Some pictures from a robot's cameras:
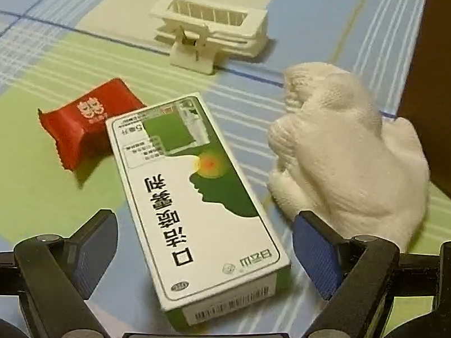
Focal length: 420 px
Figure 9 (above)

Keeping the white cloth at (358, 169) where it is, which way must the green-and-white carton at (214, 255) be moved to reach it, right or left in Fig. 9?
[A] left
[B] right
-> B
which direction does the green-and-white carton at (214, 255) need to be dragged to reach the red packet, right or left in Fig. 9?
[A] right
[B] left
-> B
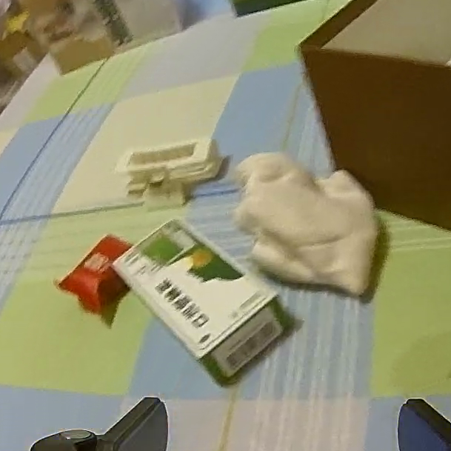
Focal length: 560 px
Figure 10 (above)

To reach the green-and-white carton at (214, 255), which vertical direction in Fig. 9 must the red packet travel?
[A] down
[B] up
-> A
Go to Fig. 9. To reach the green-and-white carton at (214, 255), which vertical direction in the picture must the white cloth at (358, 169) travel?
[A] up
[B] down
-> B
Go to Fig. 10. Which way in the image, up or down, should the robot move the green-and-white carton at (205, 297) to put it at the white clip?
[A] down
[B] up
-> B
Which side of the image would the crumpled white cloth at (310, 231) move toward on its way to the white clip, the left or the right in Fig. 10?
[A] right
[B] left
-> B
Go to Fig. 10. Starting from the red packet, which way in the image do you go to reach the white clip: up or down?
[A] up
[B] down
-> A
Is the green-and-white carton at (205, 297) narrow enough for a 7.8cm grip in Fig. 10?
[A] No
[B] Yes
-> B
